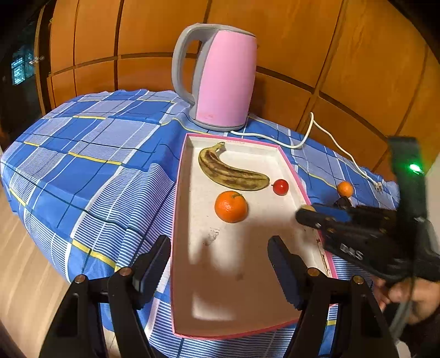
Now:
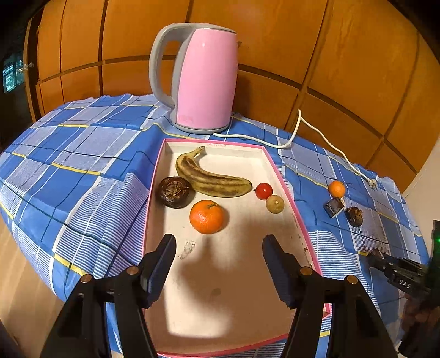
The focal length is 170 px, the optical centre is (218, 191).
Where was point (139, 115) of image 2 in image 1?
[157, 110]
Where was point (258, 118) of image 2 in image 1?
[272, 118]
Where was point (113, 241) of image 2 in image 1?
[140, 227]
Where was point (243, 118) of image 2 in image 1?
[257, 118]
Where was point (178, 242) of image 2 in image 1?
[202, 230]
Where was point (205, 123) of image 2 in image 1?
[223, 121]
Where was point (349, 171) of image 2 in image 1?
[356, 173]
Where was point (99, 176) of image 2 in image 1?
[120, 166]
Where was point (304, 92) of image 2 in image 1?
[316, 95]
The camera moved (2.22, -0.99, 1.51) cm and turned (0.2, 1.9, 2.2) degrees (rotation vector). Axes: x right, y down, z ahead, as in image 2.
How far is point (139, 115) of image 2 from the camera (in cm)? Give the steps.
Match in image 1: (157, 110)
Lens distortion: too large to triangulate
Estimated depth ~ 37.7 cm
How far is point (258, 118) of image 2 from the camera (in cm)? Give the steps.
Match in image 1: (272, 118)
Lens distortion: too large to triangulate
Estimated depth ~ 48.5 cm
